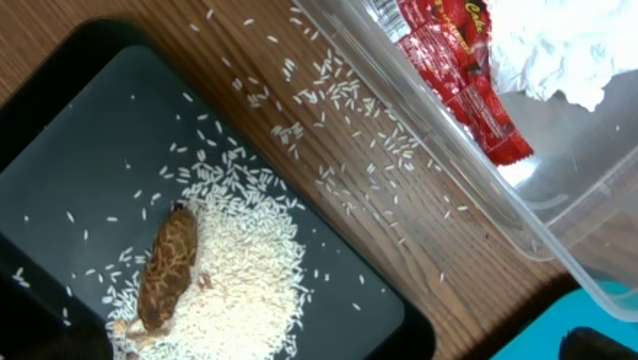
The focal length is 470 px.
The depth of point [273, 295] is 30.8 centimeters.
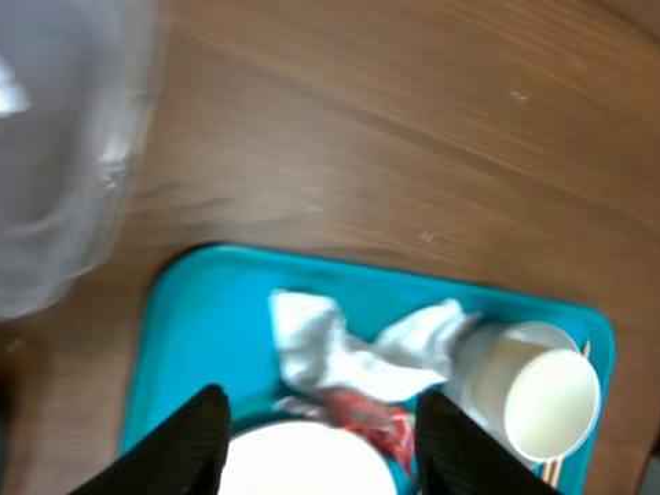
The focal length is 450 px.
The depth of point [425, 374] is 32.0 centimeters.
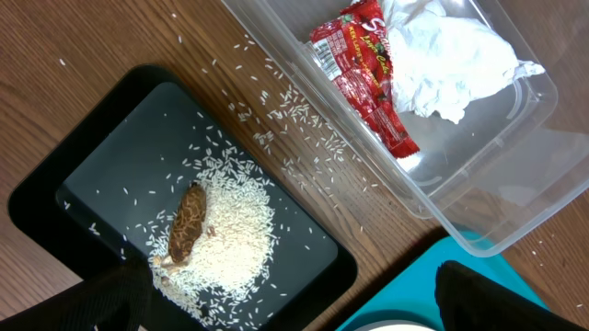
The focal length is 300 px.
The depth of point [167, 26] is 26.9 centimeters.
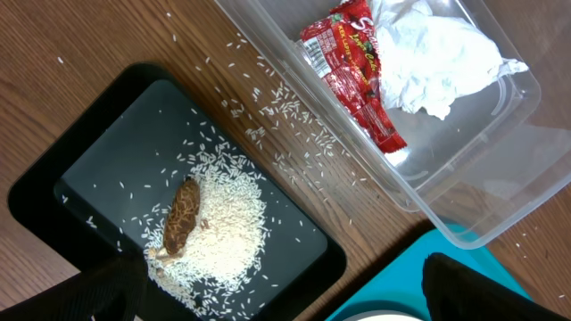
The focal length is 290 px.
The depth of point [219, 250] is 30.7 centimeters.
